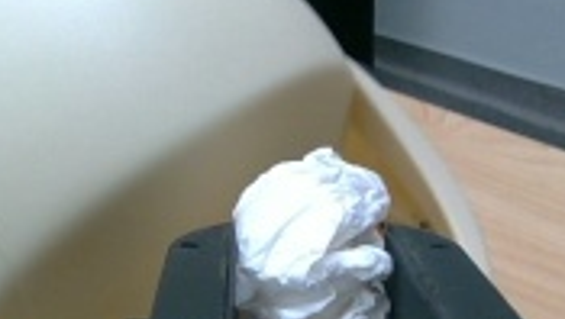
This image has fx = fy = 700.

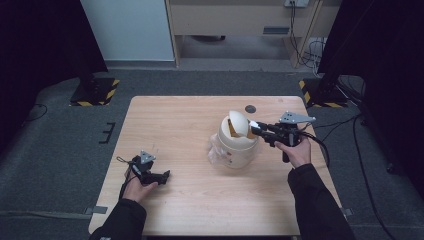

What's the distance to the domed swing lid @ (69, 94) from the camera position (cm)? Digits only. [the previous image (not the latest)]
11.0
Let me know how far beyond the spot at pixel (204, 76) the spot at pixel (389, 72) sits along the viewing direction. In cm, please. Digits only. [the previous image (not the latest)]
185.4
